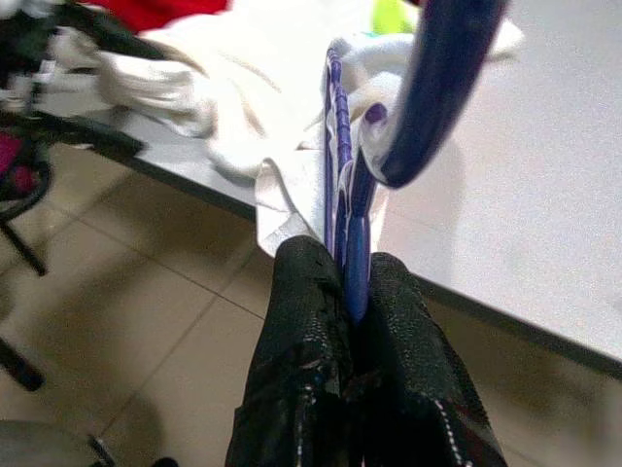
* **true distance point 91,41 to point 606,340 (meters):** 0.385
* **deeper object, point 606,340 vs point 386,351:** point 606,340
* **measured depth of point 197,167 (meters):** 0.287
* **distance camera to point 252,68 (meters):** 0.315
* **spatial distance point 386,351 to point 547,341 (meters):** 0.201
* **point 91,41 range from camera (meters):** 0.292
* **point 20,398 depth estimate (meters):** 0.843
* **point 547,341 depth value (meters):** 0.216
